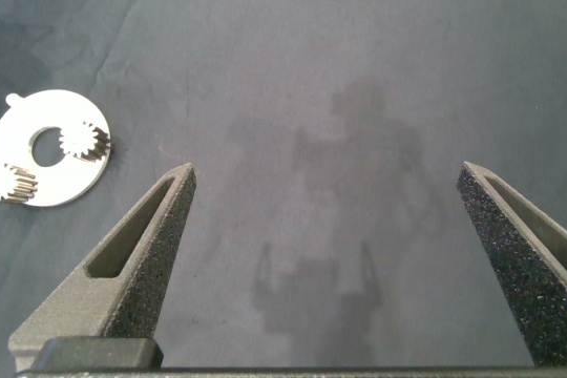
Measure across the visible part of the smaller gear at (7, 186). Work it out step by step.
Physical size ~ 3.8 cm
Endpoints: (7, 165), (7, 202)
Size in the image = 202 - 165 = 37 px
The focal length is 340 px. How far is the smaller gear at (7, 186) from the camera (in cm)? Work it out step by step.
Distance from the camera = focal length * physical size / size in the image = 340 * 3.8 / 37 = 34.9 cm
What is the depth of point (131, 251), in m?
0.09
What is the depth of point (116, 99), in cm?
41.1
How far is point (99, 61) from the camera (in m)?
0.42
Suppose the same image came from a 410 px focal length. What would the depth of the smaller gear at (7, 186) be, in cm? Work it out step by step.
Distance from the camera = focal length * physical size / size in the image = 410 * 3.8 / 37 = 42.1 cm
